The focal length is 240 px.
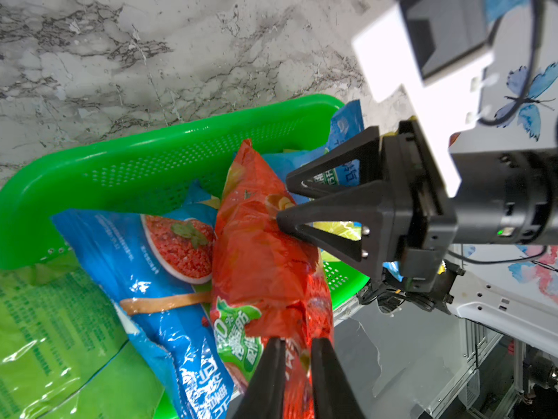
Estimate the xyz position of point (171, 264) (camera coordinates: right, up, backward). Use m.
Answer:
(-0.065, -0.032, -0.149)

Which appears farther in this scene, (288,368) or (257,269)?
(257,269)

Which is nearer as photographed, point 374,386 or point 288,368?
point 288,368

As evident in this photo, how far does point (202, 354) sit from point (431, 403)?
33.09 inches

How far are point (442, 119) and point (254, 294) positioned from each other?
0.116 meters

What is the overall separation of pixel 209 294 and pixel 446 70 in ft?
0.538

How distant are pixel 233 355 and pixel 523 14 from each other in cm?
72.3

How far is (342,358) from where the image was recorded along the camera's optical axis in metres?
0.477

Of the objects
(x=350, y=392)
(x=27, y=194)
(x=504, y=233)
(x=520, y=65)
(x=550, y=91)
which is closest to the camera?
(x=350, y=392)

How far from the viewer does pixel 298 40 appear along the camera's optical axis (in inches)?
14.76

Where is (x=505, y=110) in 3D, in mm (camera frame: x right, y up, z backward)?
(504, 207, -488)

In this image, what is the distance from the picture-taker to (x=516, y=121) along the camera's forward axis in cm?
47.7

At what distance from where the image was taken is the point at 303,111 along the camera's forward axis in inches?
11.15

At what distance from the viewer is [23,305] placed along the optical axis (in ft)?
0.420

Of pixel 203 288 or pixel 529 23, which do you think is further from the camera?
pixel 529 23

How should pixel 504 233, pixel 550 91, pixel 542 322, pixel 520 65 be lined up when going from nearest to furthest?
pixel 504 233 < pixel 542 322 < pixel 550 91 < pixel 520 65

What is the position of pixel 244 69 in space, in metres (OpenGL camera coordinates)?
(-0.048, 0.185, -0.345)

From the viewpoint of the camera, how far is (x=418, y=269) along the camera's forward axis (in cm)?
12.1

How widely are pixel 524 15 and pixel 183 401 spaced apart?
75.9 centimetres

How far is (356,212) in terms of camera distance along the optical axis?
122 mm

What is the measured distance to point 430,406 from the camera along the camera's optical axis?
645 mm

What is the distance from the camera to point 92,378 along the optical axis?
0.145 meters

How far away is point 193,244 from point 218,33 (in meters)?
0.290
